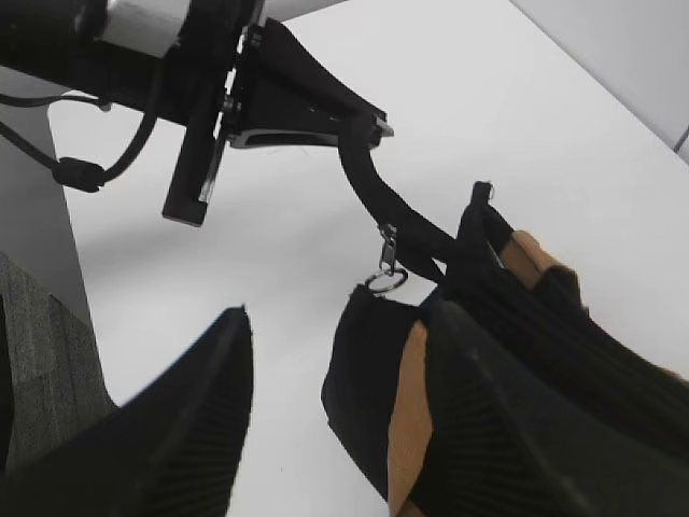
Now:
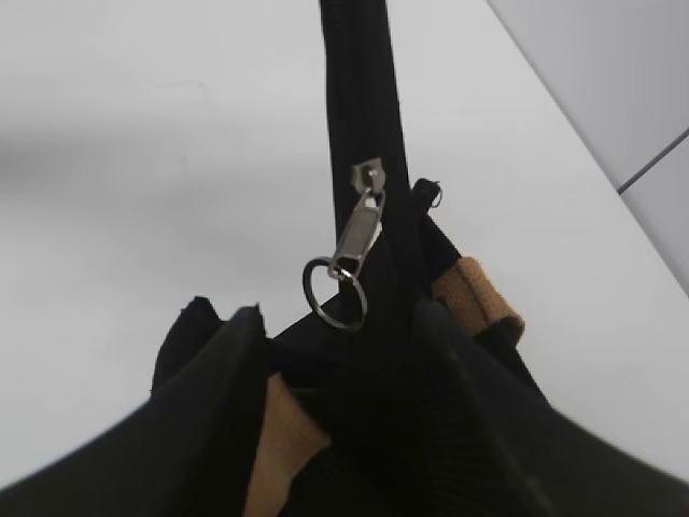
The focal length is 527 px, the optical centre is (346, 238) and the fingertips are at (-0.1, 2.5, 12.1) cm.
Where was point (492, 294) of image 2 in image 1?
[540, 253]
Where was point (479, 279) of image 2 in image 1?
[528, 244]
